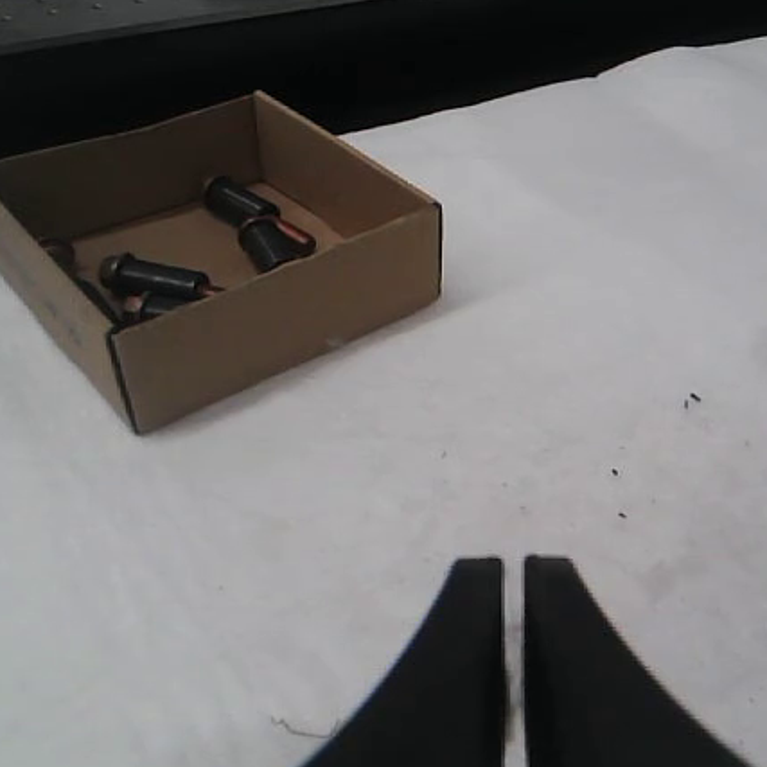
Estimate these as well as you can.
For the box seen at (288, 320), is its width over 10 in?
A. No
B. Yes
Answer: A. No
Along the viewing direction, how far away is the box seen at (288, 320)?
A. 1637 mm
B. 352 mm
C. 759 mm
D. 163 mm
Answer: B. 352 mm
